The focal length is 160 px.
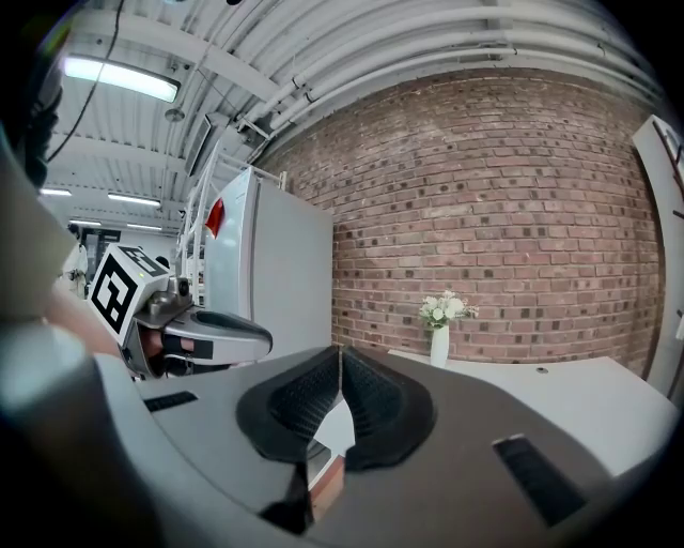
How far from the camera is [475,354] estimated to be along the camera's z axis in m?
0.560

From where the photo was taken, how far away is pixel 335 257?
99.0cm

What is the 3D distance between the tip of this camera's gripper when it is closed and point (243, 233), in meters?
0.508

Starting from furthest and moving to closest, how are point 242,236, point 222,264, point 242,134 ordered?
point 242,134 > point 222,264 > point 242,236

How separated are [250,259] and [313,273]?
1.102ft

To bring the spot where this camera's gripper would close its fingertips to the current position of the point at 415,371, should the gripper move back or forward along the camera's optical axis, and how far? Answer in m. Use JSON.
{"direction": "back", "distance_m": 0.039}

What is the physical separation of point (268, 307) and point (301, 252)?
285 millimetres

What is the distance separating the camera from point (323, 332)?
2.793 ft

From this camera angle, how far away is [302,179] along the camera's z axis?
3.900 ft

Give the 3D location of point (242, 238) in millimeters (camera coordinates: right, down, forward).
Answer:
(-324, -102, 465)

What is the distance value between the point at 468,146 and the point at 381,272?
2.641ft

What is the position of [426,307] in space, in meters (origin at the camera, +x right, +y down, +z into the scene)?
(0.332, 0.149, 0.597)

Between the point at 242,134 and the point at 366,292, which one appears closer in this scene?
the point at 366,292

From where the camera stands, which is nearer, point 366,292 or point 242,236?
point 242,236

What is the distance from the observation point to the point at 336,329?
38.34 inches

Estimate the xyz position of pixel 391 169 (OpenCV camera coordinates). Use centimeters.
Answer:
(26.7, -55.7, 79.8)

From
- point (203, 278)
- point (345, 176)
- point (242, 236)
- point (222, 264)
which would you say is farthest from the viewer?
point (345, 176)

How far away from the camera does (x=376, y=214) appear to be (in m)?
0.845

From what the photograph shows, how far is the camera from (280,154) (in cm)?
141.2

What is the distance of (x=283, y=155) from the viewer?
137.8cm

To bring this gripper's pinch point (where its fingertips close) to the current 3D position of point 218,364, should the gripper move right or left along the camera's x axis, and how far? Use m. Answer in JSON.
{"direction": "left", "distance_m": 0.105}

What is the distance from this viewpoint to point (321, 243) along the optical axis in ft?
2.761

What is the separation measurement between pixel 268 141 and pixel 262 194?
1.359 meters

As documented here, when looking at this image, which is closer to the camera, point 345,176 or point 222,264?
point 222,264

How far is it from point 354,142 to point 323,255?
2.642 feet

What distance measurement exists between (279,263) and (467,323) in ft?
2.749

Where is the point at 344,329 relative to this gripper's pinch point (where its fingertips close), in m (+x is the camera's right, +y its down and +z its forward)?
(0.014, 0.300, 0.833)
